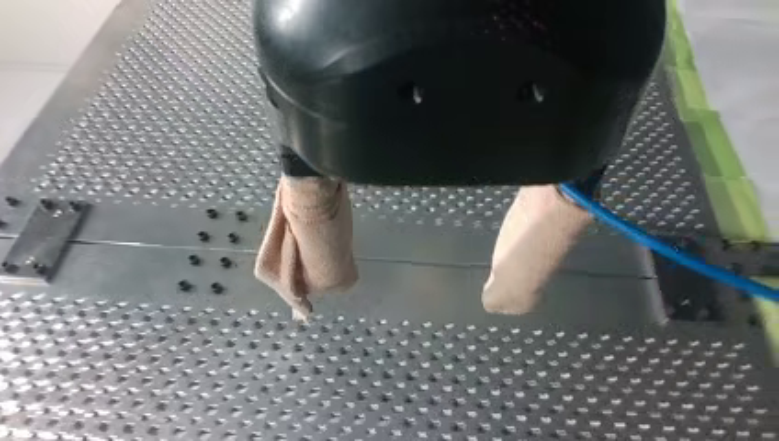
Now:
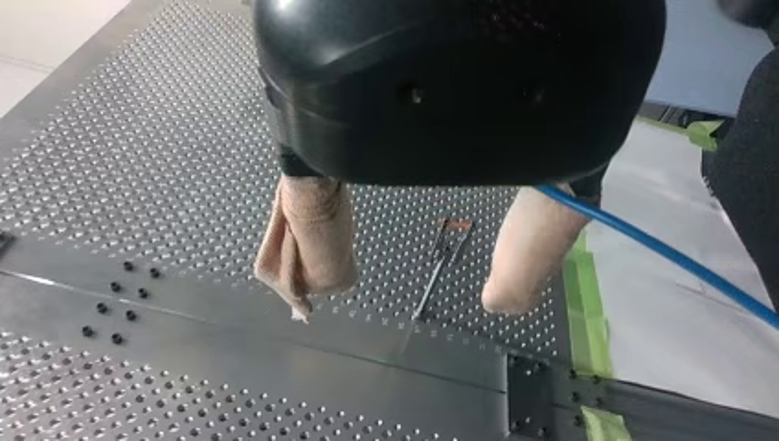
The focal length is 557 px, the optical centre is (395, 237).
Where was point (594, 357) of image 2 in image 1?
[745, 221]
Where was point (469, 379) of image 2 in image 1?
[607, 270]
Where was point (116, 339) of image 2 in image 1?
[216, 288]
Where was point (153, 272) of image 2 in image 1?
[240, 215]
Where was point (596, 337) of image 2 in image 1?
[744, 200]
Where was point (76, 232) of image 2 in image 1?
[150, 189]
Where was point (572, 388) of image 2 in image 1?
[729, 260]
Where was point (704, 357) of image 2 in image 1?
out of view
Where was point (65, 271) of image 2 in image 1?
[148, 229]
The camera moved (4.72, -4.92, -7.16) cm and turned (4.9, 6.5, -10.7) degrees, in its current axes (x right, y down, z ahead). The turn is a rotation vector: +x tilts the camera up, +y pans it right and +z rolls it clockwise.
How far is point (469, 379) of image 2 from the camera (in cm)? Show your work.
In image 1: (607, 270)
Lens distortion: small
Corrected for the turn = (607, 270) rotated by (-4.9, -6.5, 10.7) degrees = (526, 348)
Shift in x = 526 - 469 = 57 px
Pixels from centre = 526 - 395 = 131 px
Depth = (focal length · move right - pixels from centre · move ahead) / shift = (557 · 4.72 - 131 · (-7.16)) / 57 = (2629.04 - (-937.96)) / 57 = 3567 / 57 = 62.6 cm
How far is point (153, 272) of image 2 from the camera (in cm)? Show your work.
In image 1: (240, 215)
Lens distortion: small
Corrected for the turn = (240, 215) rotated by (-4.9, -6.5, 10.7) degrees = (173, 227)
Shift in y = 227 - 272 = -45 px
Pixels from centre = 227 - 237 = -10 px
Depth = (focal length · move down - pixels from centre · move ahead) / shift = (557 · (-4.92) - (-10) · (-7.16)) / (-45) = (-2740.44 - 71.6) / (-45) = -2812.04 / (-45) = 62.5 cm
